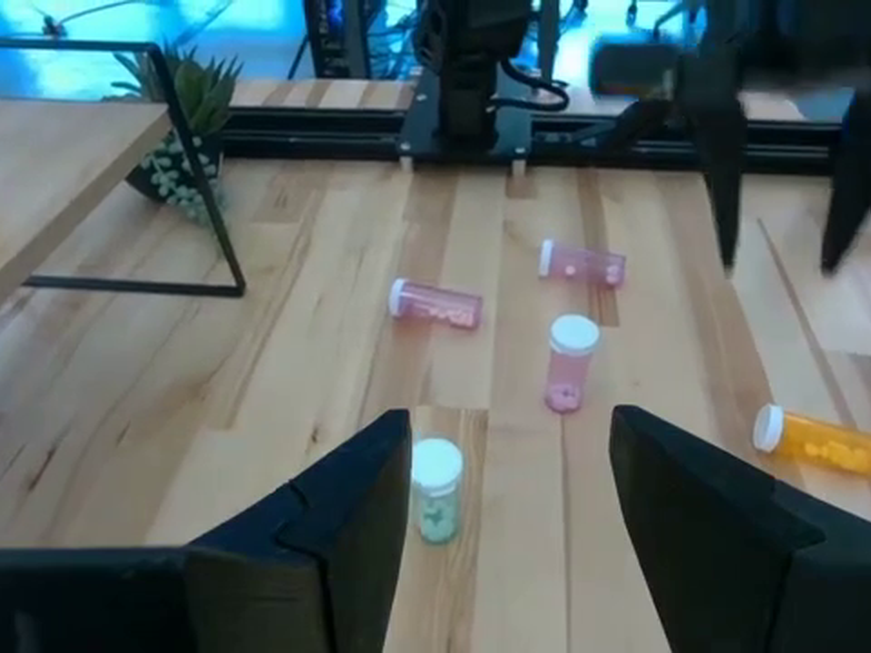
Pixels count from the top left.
**Question:** In the camera on the hand, the orange medicine bottle at pixel (795, 436) is how much up or down from the gripper center line? Report lengths in millimeters. A rough figure will do.
**Answer:** 111mm down

**Question:** Are my fingertips within 90mm of the pink bottle at pixel (572, 329)?
**Answer:** Nope

**Question:** What lateral offset separates the orange medicine bottle at pixel (795, 436) from the gripper's fingertips? Report lengths in millimeters. A rough figure will do.
**Answer:** 179mm to the right

**Question:** Would the gripper still be short of the orange medicine bottle at pixel (795, 436) after advancing 390mm in the direction it points?
**Answer:** Nope

